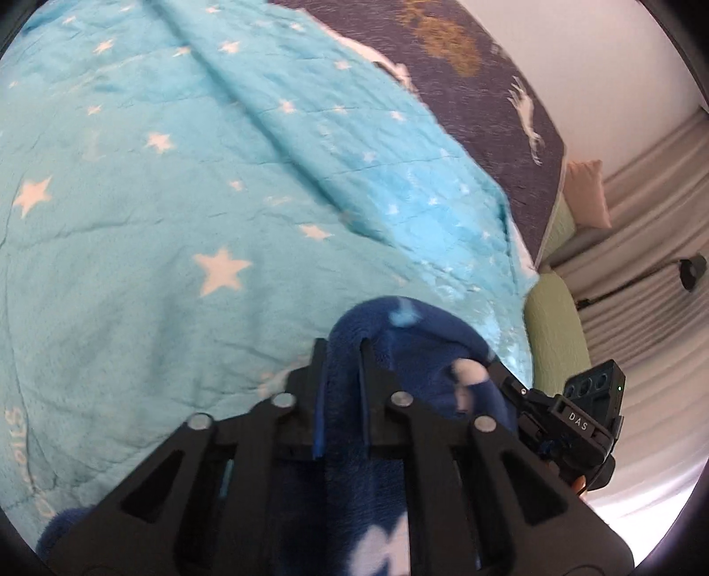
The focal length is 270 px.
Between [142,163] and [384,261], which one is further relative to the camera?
[384,261]

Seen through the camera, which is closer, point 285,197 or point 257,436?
point 257,436

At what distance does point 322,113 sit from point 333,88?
49 millimetres

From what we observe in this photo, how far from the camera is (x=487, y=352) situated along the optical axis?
183mm

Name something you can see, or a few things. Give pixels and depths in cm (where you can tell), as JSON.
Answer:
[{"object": "light blue star blanket", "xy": [177, 199], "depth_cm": 13.8}, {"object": "dark bedspread", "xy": [465, 79], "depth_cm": 47.0}, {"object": "small dark blue fleece garment", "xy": [399, 336]}]

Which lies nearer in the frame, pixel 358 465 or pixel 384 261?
pixel 358 465

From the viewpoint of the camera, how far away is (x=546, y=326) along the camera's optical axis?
79.4 centimetres

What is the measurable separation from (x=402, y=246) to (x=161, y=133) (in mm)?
318

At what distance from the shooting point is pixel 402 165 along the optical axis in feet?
1.191

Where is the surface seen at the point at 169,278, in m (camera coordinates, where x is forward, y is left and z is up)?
(0.100, 0.074, 0.001)

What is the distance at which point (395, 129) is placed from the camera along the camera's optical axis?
352 millimetres

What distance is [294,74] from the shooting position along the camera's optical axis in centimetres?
26.1

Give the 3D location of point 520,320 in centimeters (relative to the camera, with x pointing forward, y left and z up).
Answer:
(66.0, -50.9, -11.4)

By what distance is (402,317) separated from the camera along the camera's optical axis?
0.458 ft

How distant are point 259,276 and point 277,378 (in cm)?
5.3

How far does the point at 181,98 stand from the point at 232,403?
11.07 inches

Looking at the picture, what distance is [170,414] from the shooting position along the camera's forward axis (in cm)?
7.6

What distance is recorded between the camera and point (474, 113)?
50.1cm
